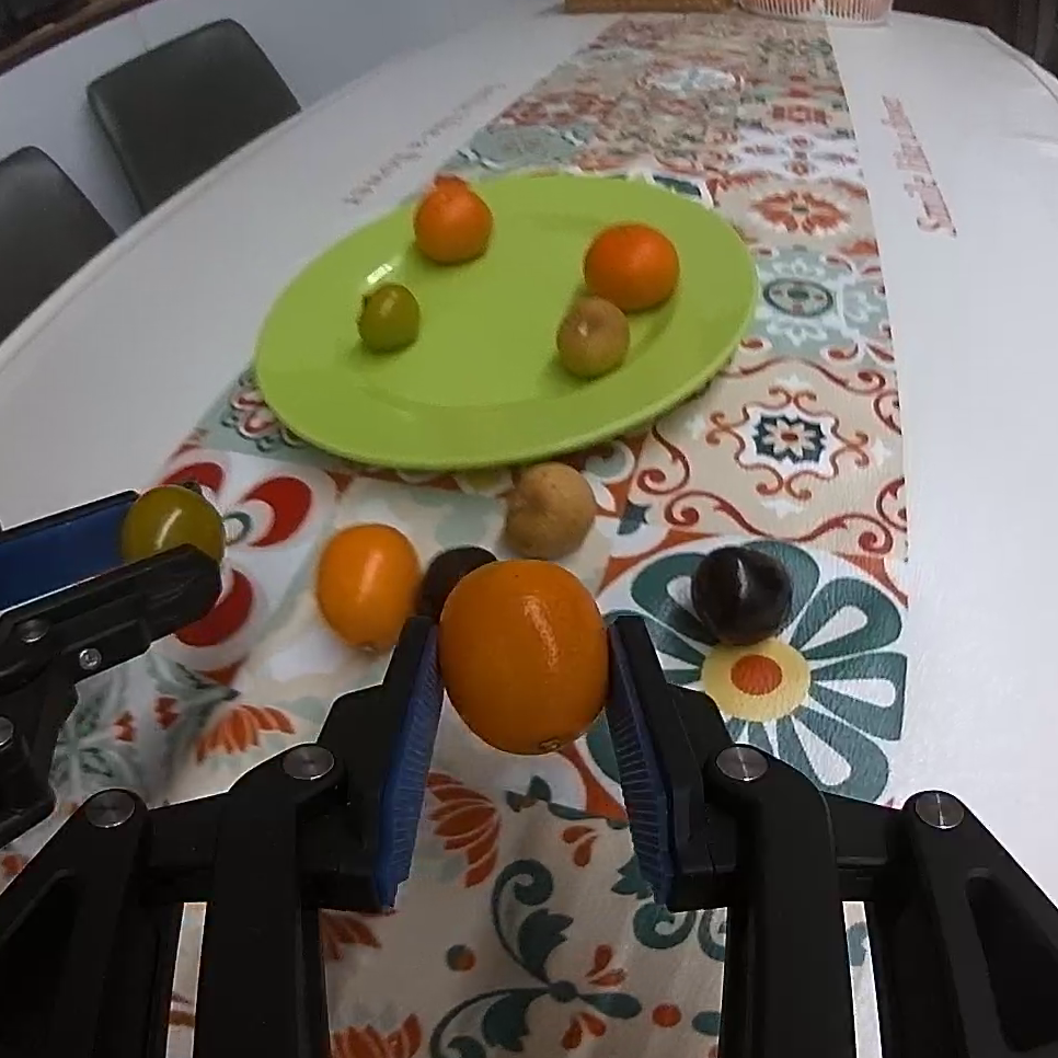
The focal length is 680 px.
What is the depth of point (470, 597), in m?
0.111
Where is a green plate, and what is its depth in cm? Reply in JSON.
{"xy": [479, 393], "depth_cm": 25.7}
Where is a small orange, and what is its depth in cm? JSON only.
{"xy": [631, 260], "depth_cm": 26.1}
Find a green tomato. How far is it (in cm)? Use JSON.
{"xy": [169, 517], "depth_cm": 14.0}
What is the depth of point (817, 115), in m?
0.446
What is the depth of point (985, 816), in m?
0.123
